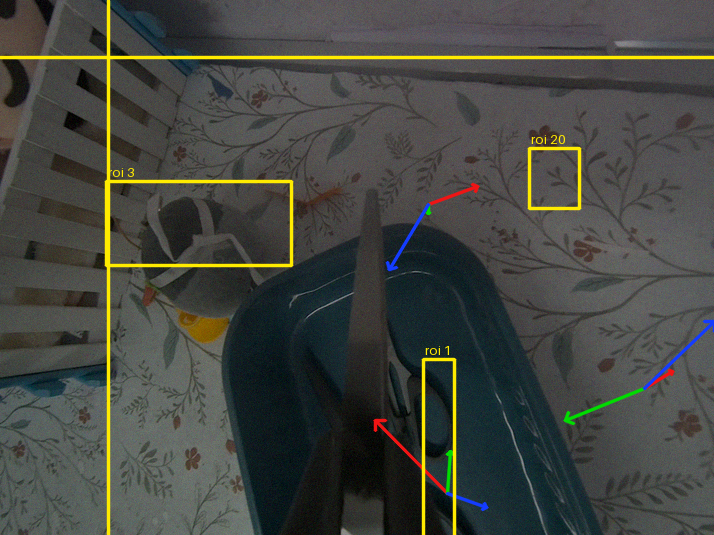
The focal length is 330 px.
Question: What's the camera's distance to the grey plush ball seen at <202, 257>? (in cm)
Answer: Around 21.7 cm.

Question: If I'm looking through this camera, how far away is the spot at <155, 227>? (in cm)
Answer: Around 21.1 cm.

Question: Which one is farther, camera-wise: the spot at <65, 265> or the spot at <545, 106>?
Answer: The spot at <65, 265>.

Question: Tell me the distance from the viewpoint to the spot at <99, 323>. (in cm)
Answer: Around 31.3 cm.

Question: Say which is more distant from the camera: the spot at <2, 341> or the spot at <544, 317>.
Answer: The spot at <2, 341>.

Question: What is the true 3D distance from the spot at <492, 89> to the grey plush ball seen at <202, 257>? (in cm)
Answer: Around 24.4 cm.

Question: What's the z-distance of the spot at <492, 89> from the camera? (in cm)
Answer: Around 25.3 cm.

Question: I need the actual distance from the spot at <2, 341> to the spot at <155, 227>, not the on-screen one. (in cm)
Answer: Around 16.3 cm.

